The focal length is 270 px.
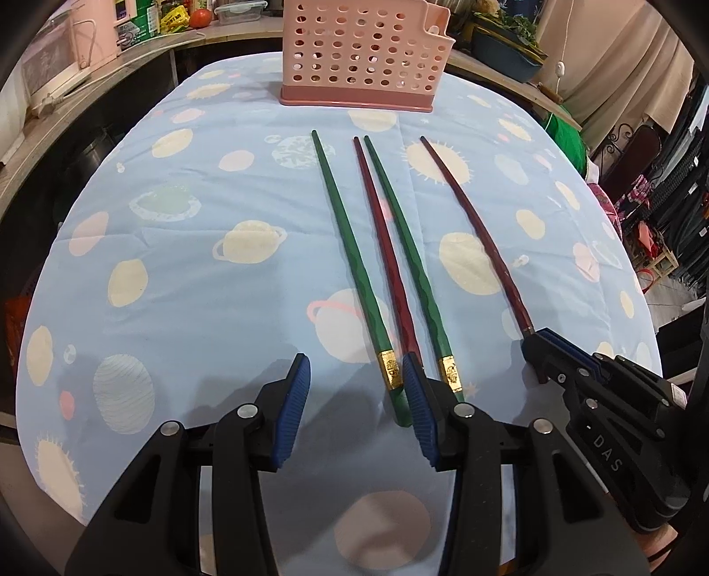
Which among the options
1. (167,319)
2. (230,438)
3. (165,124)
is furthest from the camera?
(165,124)

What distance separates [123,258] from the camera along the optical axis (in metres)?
0.14

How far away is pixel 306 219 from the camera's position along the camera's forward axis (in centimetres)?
17.1

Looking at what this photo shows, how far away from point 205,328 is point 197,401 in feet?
0.13

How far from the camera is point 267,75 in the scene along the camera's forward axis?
291 mm

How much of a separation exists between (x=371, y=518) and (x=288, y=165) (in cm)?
23.6

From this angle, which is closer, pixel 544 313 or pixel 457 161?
pixel 544 313

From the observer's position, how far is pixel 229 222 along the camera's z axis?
161 millimetres

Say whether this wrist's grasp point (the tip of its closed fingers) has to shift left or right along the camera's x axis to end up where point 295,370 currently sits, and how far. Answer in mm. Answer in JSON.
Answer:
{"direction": "left", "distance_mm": 24}

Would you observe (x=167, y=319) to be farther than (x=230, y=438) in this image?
Yes

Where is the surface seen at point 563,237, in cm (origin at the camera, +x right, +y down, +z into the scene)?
(20.8, -5.0, 21.0)

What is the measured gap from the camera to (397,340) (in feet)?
0.47

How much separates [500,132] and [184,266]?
0.40m

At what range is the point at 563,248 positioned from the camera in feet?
0.67

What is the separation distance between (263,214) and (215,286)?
58 millimetres

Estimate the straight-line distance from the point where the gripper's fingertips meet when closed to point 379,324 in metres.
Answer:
0.02

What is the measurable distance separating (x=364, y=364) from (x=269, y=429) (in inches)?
2.73

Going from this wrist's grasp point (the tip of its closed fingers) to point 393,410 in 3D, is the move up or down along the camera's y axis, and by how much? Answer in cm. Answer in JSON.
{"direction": "down", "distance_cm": 2.6}

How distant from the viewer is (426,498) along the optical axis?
0.10m

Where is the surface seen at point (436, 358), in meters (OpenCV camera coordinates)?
(0.044, 0.038, 0.139)

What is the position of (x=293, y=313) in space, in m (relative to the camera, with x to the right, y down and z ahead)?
(-0.033, 0.014, 0.140)

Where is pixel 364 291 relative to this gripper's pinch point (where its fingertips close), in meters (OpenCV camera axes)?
(0.005, -0.033, 0.020)

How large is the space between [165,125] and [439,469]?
36.6 centimetres

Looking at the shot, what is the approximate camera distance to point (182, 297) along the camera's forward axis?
133 mm

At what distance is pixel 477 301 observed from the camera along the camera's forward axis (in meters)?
0.16

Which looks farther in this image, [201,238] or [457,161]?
[457,161]

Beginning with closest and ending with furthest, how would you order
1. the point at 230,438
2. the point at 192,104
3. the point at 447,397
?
the point at 230,438, the point at 447,397, the point at 192,104
